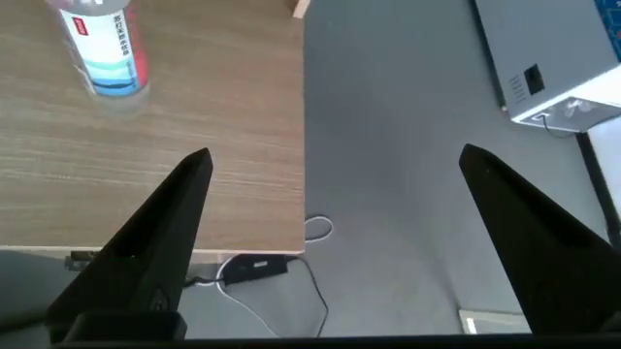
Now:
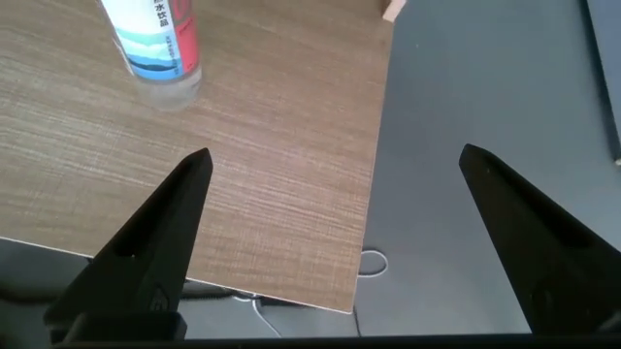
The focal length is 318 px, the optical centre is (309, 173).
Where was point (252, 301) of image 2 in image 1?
[216, 284]
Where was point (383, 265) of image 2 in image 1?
[329, 227]
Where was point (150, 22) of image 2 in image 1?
[115, 54]
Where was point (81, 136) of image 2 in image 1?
[53, 151]
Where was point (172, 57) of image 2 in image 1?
[130, 76]
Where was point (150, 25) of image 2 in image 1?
[115, 56]
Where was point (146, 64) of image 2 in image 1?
[108, 84]
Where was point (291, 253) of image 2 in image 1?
[252, 216]
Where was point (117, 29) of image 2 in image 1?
[86, 61]
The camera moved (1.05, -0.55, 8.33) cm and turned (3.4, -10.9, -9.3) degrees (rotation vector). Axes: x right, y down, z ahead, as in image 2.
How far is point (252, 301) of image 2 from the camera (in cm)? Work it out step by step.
Match in image 1: (216, 284)
Lens distortion: small
Corrected for the turn = (216, 284) rotated by (-3.4, 10.9, 9.3) degrees = (260, 289)
Parallax in y = 289 - 301 = -12 px
Pixels from centre = 289 - 173 = 116 px
Depth = (focal length * move down - pixels from centre * move ahead) / parallax = (318 * (-0.55) - 116 * 8.33) / (-12) = (-174.9 - 966.28) / (-12) = -1141.18 / (-12) = 95.1 cm
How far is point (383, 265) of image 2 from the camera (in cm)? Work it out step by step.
Match in image 1: (329, 227)
Lens distortion: small
Corrected for the turn = (329, 227) rotated by (-3.4, 10.9, 9.3) degrees = (381, 256)
Parallax in y = 256 - 265 = -9 px, too small to triangulate
Depth by eye ~ 109.6 cm
